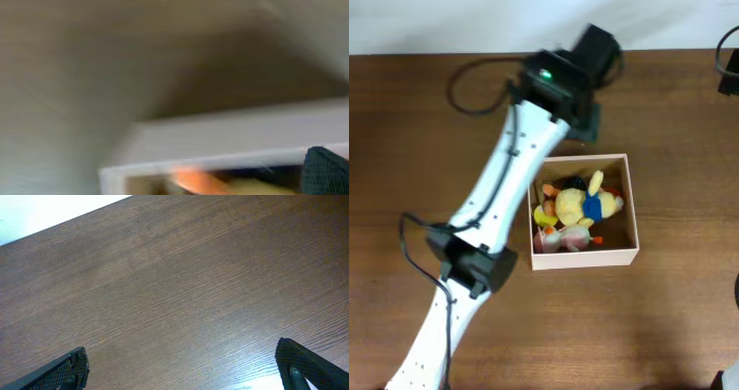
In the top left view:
Straight-line distance, gripper fingertips to the container located at (249, 139) (inches)? Tell me briefly.
It measures 5.5 inches.
